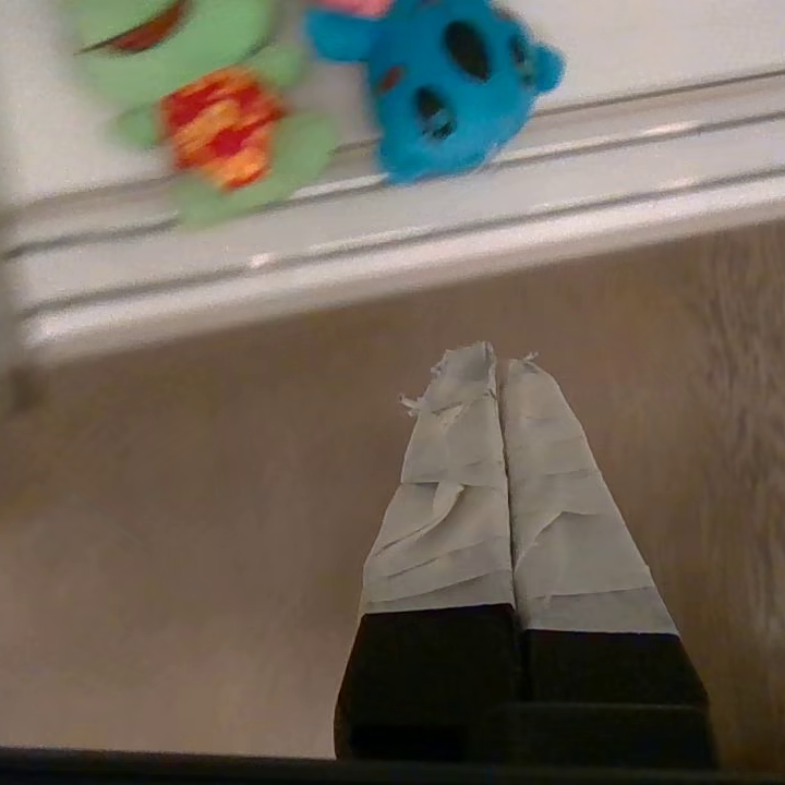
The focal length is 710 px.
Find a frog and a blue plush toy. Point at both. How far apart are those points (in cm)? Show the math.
Frog: at (182, 58), depth ≈ 40.7 cm
Blue plush toy: at (462, 72), depth ≈ 41.0 cm
Offset across the image ≈ 16.2 cm
Depth offset = 41.0 − 40.7 = 0.3 cm
Distance = √(offset across the image² + depth offset²) = √(16.2² + 0.3²) = 16.2 cm
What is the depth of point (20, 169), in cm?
47.3
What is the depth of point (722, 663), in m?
0.628
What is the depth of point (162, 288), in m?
0.499
